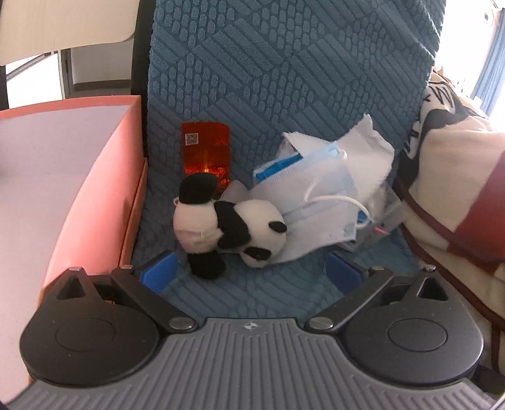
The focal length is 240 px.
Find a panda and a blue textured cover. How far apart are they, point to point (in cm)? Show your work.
Panda: at (249, 228), depth ~ 20.2 cm
Blue textured cover: at (265, 68), depth ~ 21.6 cm
Offset across the image ~ 15.8 cm
Depth offset = 21.6 - 20.2 = 1.4 cm
Distance = sqrt(offset across the image**2 + depth offset**2) = sqrt(15.8**2 + 1.4**2) = 15.9 cm
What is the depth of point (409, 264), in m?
0.268
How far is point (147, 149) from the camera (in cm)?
26.1
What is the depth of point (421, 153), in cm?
26.0
